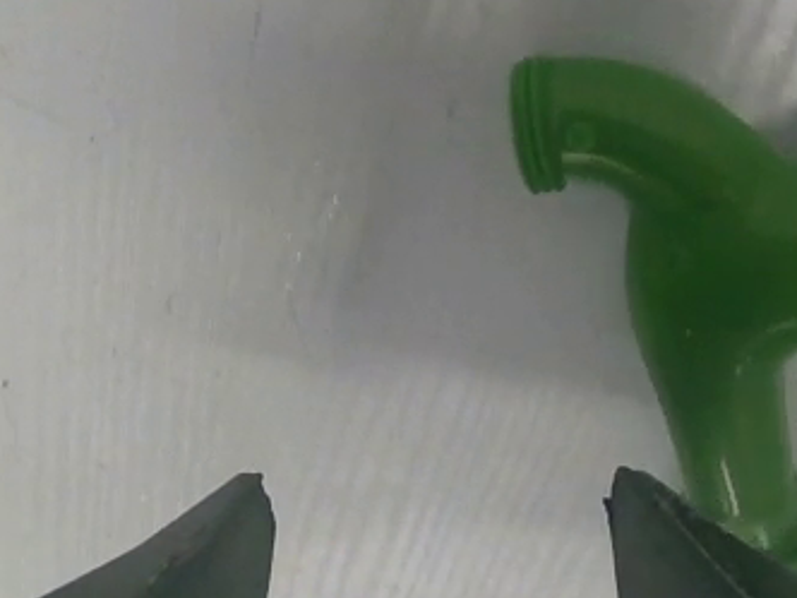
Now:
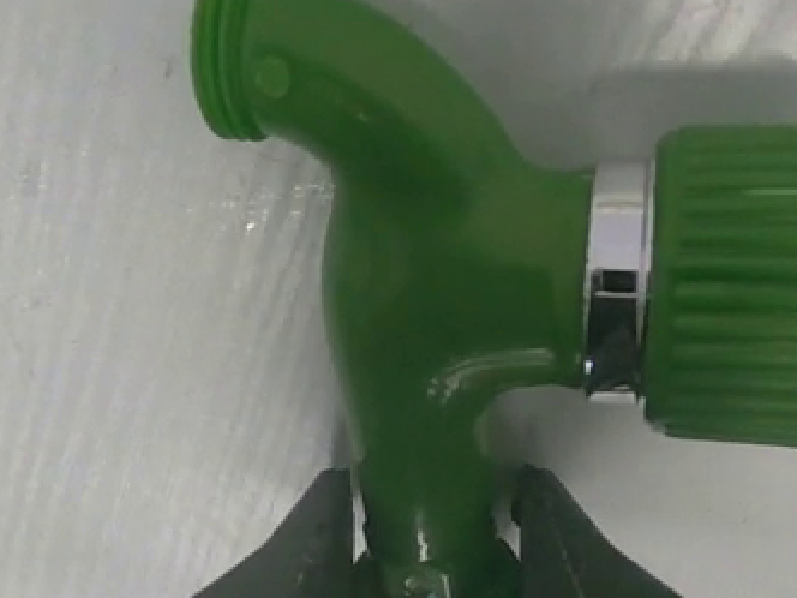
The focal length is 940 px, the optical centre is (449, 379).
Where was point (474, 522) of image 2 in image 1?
moved
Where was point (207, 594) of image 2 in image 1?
on the gripper
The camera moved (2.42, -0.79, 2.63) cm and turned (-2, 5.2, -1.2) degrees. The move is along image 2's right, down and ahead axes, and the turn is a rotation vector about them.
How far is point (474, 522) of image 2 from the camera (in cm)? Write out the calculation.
In image 1: it moved, so can't triangulate
Depth by eye ≈ 12.7 cm
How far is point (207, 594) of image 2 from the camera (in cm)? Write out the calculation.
In image 1: it moves with the camera, so can't triangulate
Depth by eye ≈ 9.5 cm
